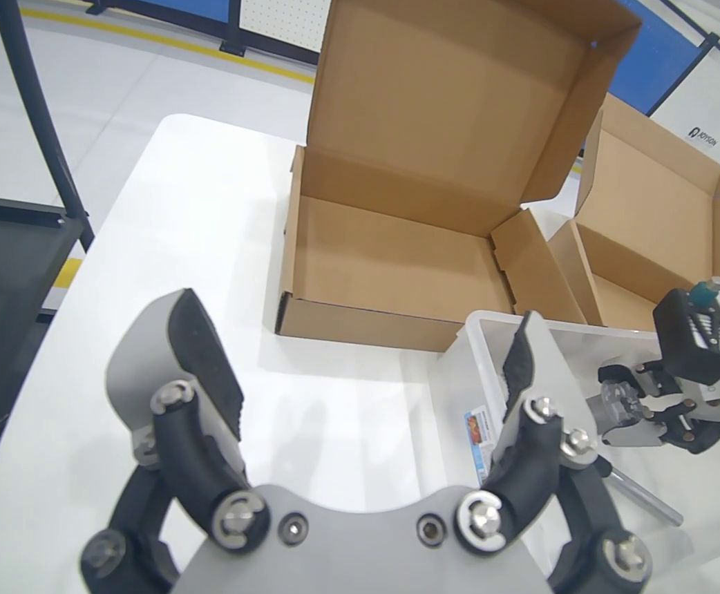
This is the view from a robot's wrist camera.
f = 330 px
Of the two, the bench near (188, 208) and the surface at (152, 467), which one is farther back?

bench near (188, 208)

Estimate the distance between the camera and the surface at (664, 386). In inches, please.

11.9

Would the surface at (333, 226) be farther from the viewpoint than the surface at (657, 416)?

Yes

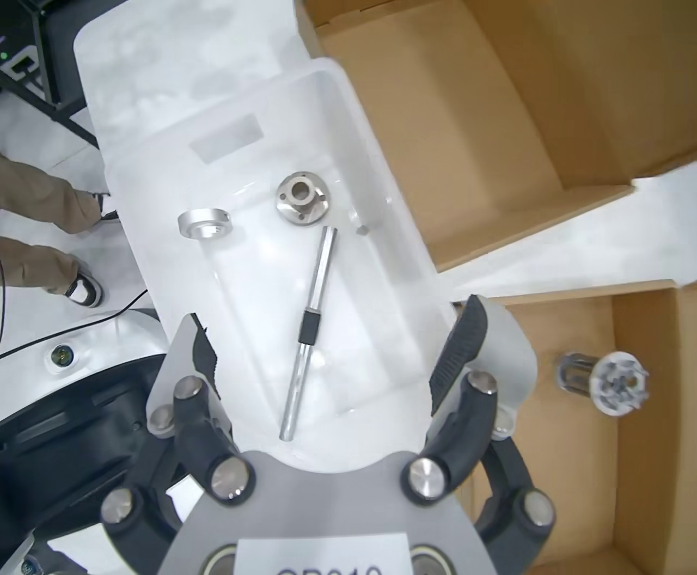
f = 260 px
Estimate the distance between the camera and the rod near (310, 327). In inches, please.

10.3

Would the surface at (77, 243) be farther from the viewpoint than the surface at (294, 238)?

Yes

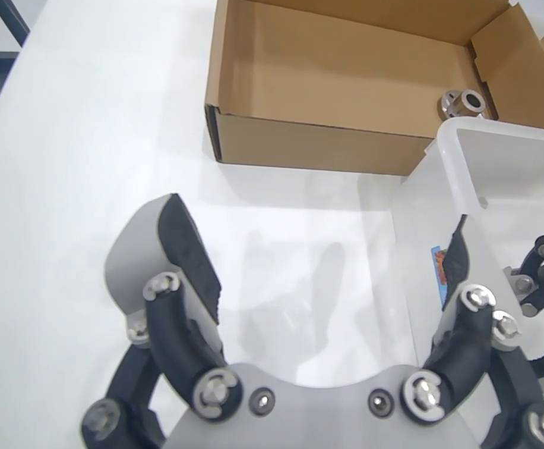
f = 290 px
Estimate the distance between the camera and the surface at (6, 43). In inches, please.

40.5

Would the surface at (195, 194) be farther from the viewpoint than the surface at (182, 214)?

Yes

